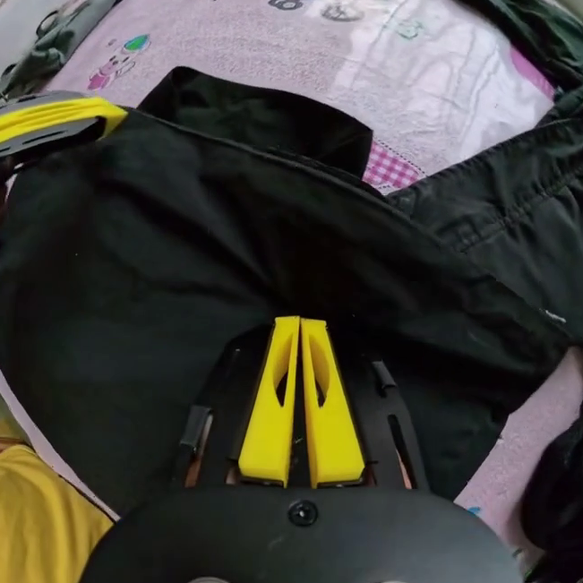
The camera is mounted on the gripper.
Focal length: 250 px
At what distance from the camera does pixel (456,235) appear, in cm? 20.5
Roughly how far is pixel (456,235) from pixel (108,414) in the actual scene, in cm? 42.2
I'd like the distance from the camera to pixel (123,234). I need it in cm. 22.0
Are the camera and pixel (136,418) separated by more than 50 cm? No
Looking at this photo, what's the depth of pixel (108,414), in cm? 22.6
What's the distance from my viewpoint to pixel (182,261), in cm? 21.3
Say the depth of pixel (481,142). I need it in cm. 21.9
